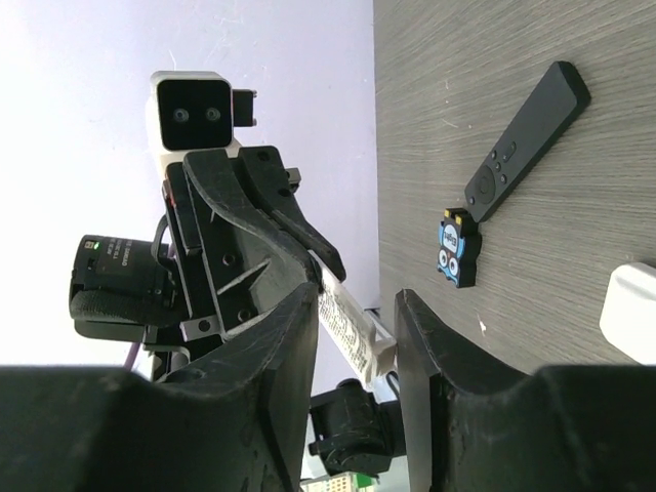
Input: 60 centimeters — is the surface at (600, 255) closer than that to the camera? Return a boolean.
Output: true
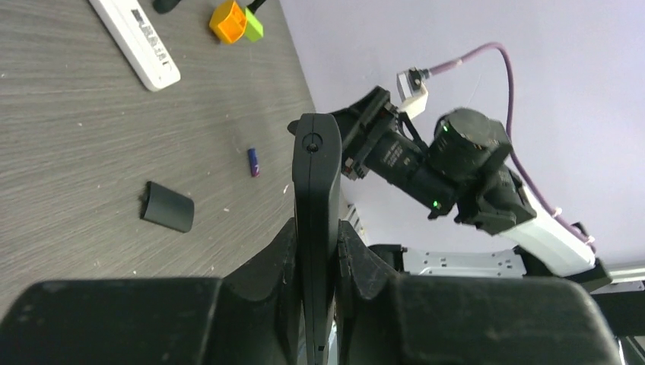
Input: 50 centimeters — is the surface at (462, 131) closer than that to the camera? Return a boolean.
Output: true
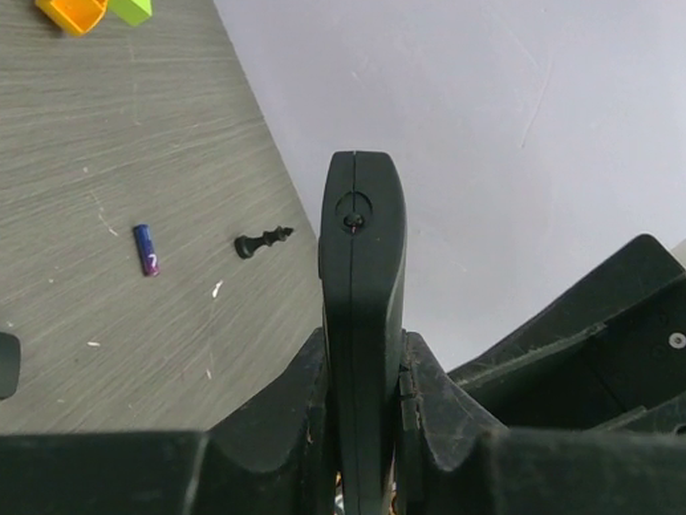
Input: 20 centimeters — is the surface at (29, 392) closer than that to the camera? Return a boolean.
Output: false
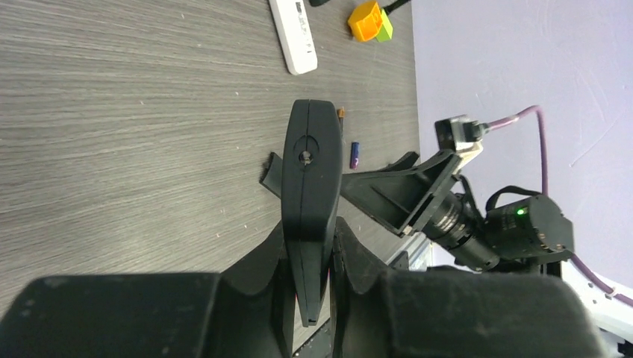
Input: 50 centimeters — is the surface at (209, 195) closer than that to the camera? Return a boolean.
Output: true
